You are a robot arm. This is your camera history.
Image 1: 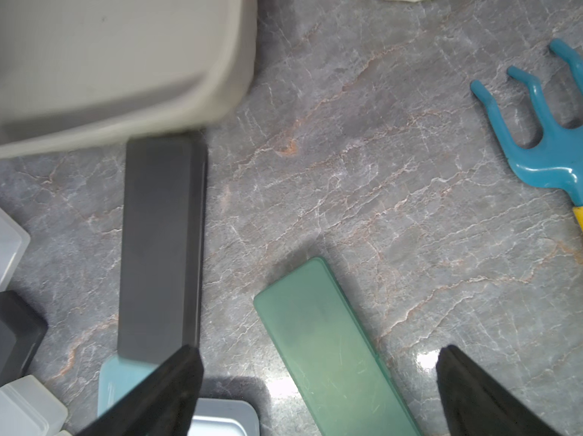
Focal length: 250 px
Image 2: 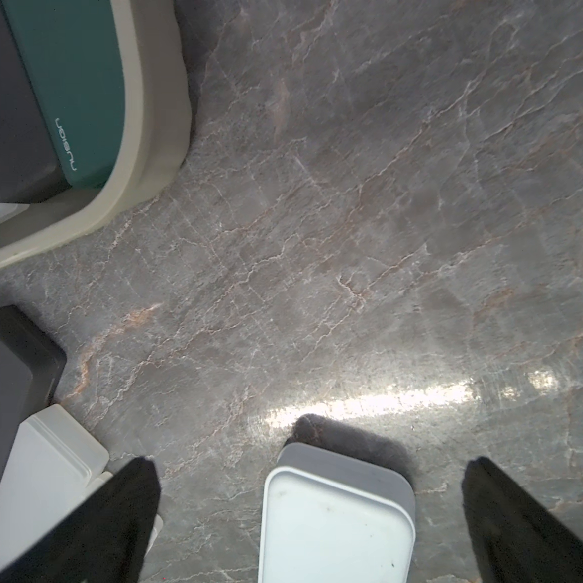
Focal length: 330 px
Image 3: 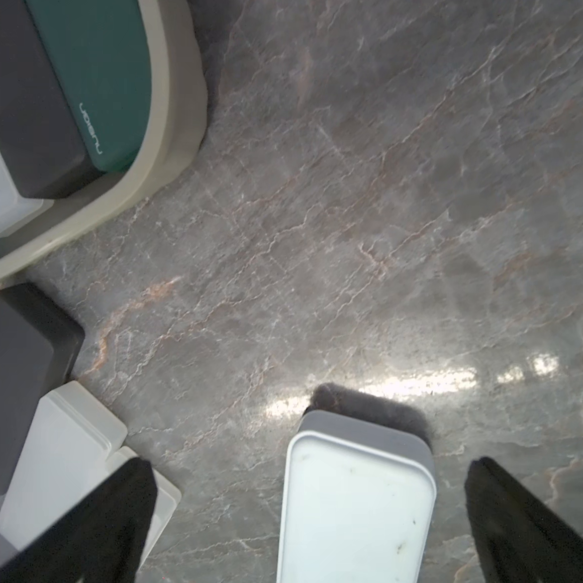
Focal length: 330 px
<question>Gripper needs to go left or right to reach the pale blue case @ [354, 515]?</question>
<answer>right</answer>
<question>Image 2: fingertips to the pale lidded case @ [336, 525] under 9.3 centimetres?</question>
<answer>no</answer>
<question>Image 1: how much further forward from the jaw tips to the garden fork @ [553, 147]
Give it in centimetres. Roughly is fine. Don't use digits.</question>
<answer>thirteen centimetres</answer>
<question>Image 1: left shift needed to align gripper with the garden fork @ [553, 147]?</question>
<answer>no</answer>
